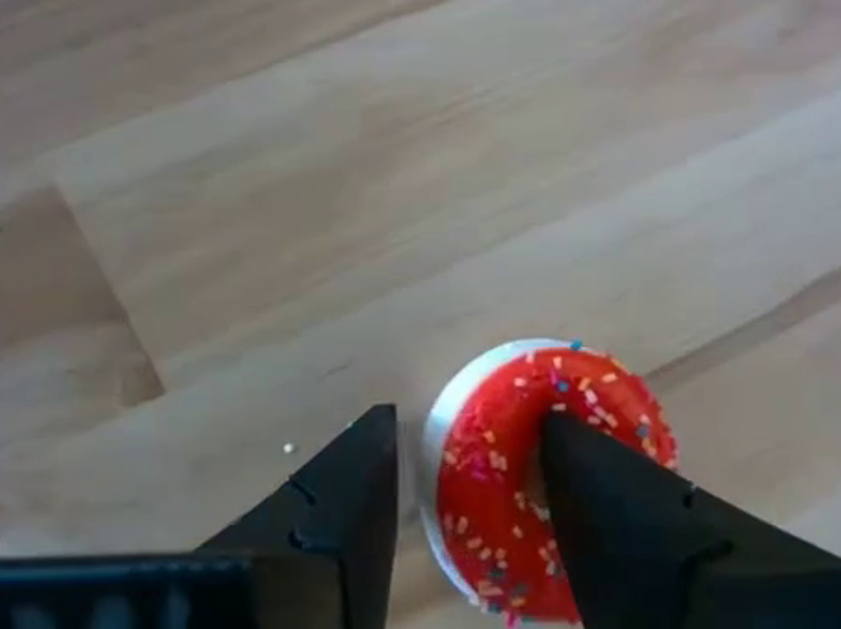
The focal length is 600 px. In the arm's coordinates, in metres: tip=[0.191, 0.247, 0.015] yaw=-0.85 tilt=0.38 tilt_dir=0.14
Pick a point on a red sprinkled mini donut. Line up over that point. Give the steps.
Red sprinkled mini donut: at (591, 403)
Going straight down, the gripper lands at: (480, 434)
Gap right in the image ≈ 0.011 m
Gap up in the image ≈ 0.009 m
Image right, in the arm's axes = (cos(yaw), sin(yaw)) = (cos(-0.85), sin(-0.85)) = (0.660, -0.751)
Image up, in the arm's axes = (-sin(yaw), cos(yaw)) = (0.751, 0.660)
Move = gap right * image right + gap up * image up = 0.011 * (0.660, -0.751) + 0.009 * (0.751, 0.660) = (0.014, -0.002) m
New position = tip + move = (0.191, 0.247) + (0.014, -0.002) = (0.205, 0.245) m
Length of the move = sqrt(0.014^2 + (-0.002)^2) = 0.014 m
Lined up already (within 0.02 m)? 0.014 < 0.02, so yes
